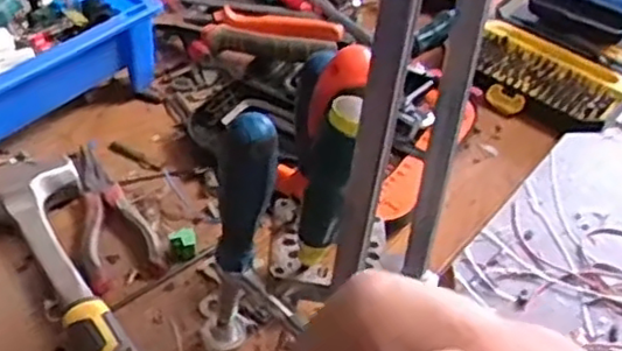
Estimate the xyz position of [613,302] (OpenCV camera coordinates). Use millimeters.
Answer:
(562, 237, 1367)

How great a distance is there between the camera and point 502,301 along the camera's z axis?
1383mm

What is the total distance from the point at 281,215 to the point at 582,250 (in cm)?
112.9

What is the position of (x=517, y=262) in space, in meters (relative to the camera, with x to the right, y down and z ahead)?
(0.402, 0.170, 1.441)

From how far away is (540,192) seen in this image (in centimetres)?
153.1

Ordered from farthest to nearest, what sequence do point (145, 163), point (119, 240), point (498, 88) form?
point (498, 88) → point (145, 163) → point (119, 240)

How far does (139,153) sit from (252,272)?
23.2cm

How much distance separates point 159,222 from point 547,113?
1.208 feet

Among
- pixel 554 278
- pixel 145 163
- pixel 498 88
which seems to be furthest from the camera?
pixel 554 278

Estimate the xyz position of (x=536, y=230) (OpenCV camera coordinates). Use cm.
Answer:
(45.9, 11.2, 150.6)

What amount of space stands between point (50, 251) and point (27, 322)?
56mm

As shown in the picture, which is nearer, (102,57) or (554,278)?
(102,57)

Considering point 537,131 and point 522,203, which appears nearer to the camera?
point 537,131

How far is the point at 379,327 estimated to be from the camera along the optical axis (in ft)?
0.468

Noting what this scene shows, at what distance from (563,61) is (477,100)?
0.106 m

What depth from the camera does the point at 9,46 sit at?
0.591 metres

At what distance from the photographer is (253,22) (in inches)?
27.50

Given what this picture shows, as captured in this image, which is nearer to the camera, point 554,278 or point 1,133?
point 1,133

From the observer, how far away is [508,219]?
4.958ft

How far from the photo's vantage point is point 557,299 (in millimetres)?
1372

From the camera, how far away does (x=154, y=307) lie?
52.9 cm

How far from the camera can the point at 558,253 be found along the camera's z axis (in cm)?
146.1

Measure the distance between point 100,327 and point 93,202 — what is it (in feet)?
0.414
